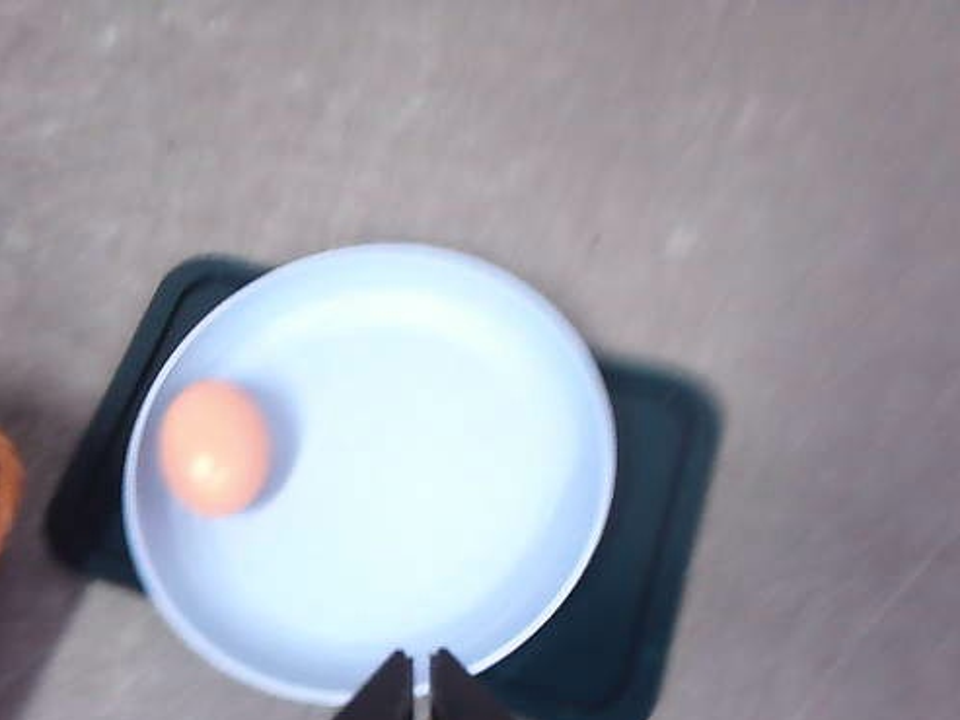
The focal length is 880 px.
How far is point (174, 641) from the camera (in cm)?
36.5
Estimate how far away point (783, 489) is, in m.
0.37
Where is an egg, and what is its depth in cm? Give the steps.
Pixel: (213, 432)
Edge pixels: (216, 380), (216, 514)
Apparent span = 514 - 380 = 134 px
Real span ≈ 5.5 cm
Distance = focal length · real span / apparent span = 880 · 5.5 / 134 = 36.1 cm
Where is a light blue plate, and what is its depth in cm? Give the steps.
Pixel: (429, 514)
Edge pixels: (124, 504), (615, 440)
Apparent span = √((615 - 124)² + (504 - 440)²) = 495 px
Real span ≈ 19.8 cm
Distance = focal length · real span / apparent span = 880 · 19.8 / 495 = 35.2 cm
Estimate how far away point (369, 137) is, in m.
0.45
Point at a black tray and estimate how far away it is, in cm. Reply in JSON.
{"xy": [585, 676], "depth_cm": 34.5}
